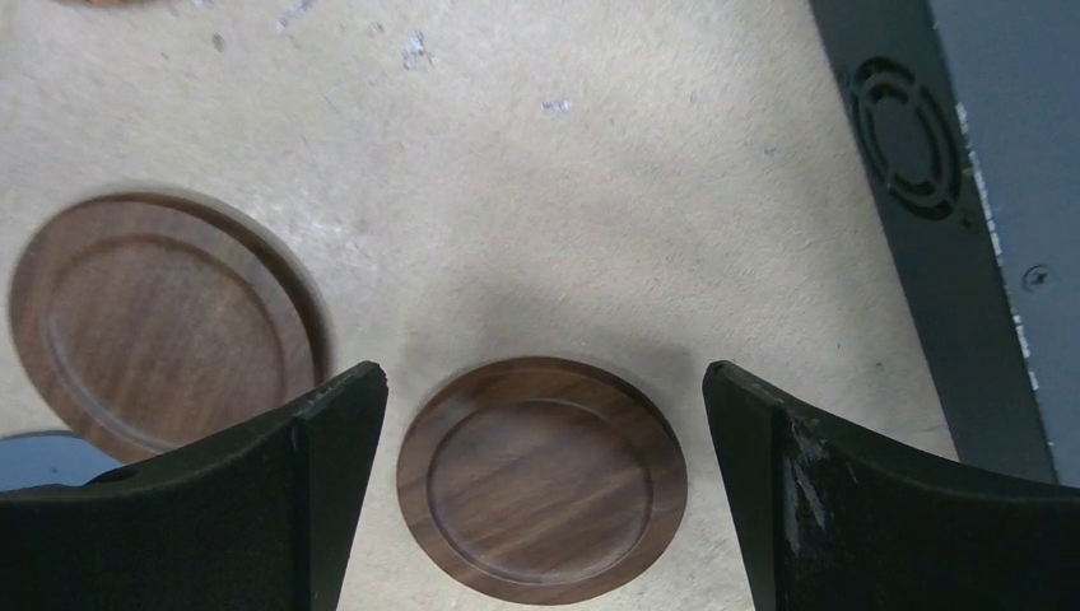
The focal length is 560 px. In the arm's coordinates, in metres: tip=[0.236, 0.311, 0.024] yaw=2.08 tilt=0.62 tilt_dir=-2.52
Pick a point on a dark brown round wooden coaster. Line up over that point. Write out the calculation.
Dark brown round wooden coaster: pixel (541, 467)
Going straight down, the gripper lands at: (547, 357)
Offset right in the image ≈ -0.001 m
Offset up in the image ≈ -0.037 m
Image right, in the arm's axes = (cos(yaw), sin(yaw)) = (cos(2.08), sin(2.08)) = (-0.487, 0.873)
Image up, in the arm's axes = (-sin(yaw), cos(yaw)) = (-0.873, -0.487)
Move = offset right * image right + offset up * image up = -0.001 * (-0.487, 0.873) + (-0.037) * (-0.873, -0.487) = (0.033, 0.017) m
Target = tip + move = (0.236, 0.311) + (0.033, 0.017) = (0.269, 0.328) m
Length of the move = sqrt(0.033^2 + 0.017^2) = 0.037 m
Lined up before the move (within 0.02 m)? 0.037 >= 0.02, so no
